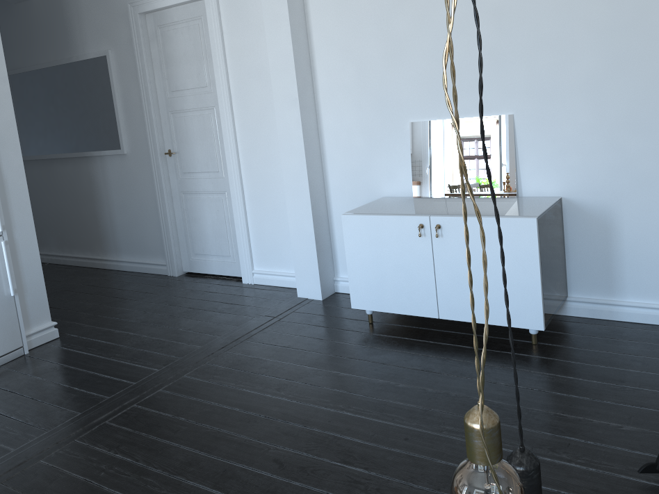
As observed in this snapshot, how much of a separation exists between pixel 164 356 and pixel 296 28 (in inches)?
92.0

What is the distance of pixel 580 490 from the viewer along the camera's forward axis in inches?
89.0

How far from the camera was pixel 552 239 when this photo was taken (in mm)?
8649

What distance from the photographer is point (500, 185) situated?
12.3ft

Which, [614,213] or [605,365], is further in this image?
[614,213]

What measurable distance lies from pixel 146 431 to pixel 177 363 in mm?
741

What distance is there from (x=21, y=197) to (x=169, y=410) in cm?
196

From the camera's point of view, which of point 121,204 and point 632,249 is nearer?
point 632,249

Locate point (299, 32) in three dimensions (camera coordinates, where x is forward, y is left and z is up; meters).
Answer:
(4.18, 0.21, 1.51)

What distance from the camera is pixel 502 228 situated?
327cm

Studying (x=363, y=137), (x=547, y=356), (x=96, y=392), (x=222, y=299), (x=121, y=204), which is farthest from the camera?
(x=121, y=204)

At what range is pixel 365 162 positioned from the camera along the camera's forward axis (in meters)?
4.27

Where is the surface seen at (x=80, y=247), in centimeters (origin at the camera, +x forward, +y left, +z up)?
(643, 258, 1)

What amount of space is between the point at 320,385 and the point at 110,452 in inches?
40.6

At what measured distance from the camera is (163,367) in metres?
3.71

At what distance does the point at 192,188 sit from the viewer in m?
5.37

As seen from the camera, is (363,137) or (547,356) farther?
(363,137)

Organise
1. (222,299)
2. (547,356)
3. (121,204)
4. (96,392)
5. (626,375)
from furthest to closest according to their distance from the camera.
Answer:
(121,204) → (222,299) → (96,392) → (547,356) → (626,375)

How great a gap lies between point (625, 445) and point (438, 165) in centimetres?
200

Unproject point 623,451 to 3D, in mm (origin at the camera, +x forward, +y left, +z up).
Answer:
(2445, -1128, -778)

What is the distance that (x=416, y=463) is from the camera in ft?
8.29

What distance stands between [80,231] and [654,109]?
5.37m

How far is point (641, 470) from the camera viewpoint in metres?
2.25
